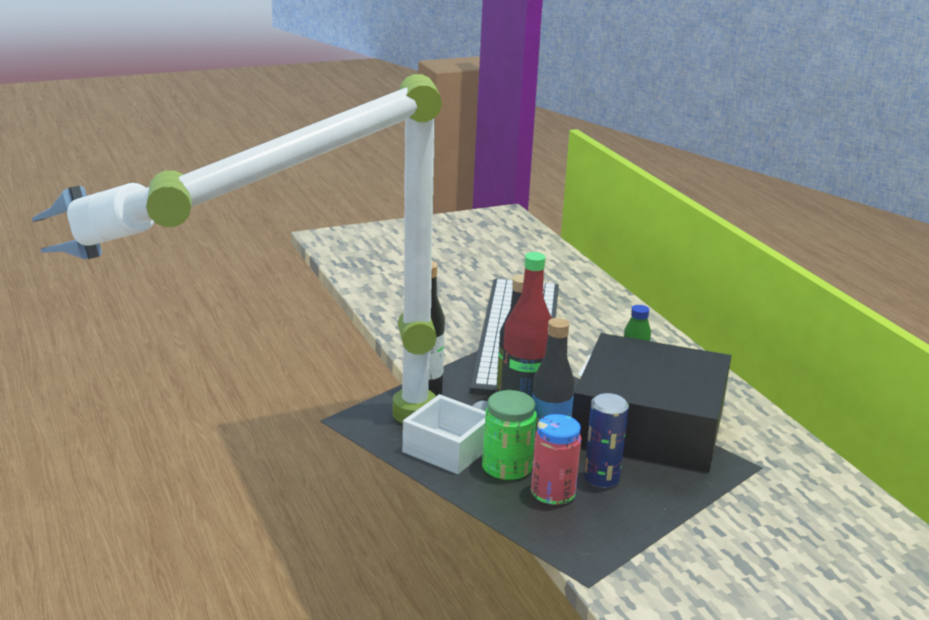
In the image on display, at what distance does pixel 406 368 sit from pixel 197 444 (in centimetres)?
127.1

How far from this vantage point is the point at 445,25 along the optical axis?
595.8cm

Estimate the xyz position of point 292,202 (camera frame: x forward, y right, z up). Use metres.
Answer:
(4.450, -0.641, 0.398)

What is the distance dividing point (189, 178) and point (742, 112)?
383.4 cm

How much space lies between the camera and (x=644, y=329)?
6.518 ft

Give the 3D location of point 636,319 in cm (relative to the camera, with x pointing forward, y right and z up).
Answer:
(198.6, 28.5, -1.5)

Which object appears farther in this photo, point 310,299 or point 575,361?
point 310,299

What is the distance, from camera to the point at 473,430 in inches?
69.86

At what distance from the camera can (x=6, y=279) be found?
3.758 m

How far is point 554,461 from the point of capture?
5.471 ft

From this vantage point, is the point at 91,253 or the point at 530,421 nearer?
the point at 91,253

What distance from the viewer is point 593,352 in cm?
192.6

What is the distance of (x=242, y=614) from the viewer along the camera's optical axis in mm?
2413

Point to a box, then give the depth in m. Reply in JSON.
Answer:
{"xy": [658, 398], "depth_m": 1.803}

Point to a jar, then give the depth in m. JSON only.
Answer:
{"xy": [509, 435], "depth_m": 1.717}

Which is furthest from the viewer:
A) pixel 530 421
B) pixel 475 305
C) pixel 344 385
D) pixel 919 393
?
pixel 344 385

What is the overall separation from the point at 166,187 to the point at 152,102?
168.64 inches

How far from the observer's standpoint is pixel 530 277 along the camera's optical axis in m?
1.748

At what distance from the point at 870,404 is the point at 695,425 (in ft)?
1.243
